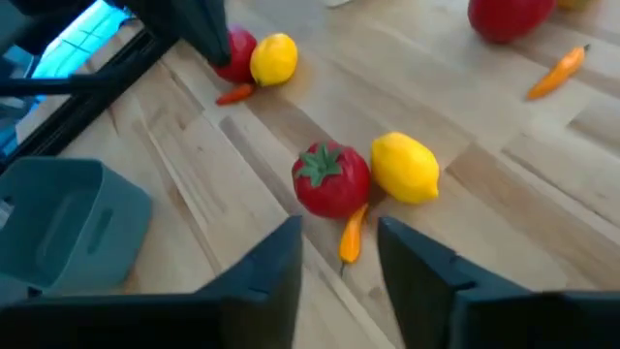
**Question:** If the frame were rotated by two half-turns, where would the small orange pepper at (567, 67) sit relative to the red fruit at (330, 171), left or right?
**Answer:** right

**Question:** To find the small orange pepper at (567, 67) in a copy of this photo flipped top-to-bottom, should you look on the right or left?
**Answer:** right

**Question:** Sweeping your gaze down the frame from its upper edge, which would you notice first, the small orange pepper at (567, 67) or the red fruit at (330, 171)?
**Answer:** the small orange pepper

